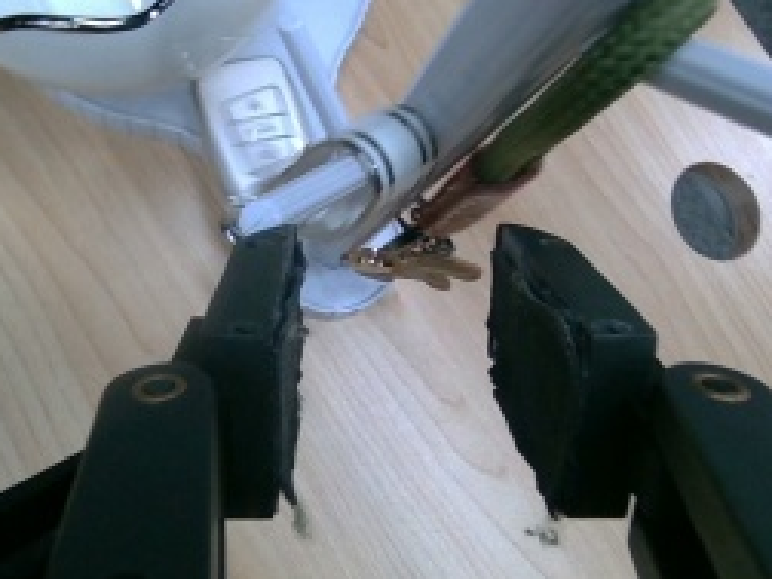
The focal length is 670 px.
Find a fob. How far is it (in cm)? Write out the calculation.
Pixel: (252, 124)
Endpoints: (211, 142), (298, 113)
Apparent size = √((298 − 211)² + (142 − 113)²) = 92 px
True size ≈ 3.7 cm
Depth = focal length × true size / apparent size = 670 × 3.7 / 92 = 26.9 cm
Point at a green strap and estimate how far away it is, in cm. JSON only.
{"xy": [672, 7], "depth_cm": 9.2}
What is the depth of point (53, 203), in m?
0.26
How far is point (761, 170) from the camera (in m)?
0.33
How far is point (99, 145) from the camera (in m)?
0.27
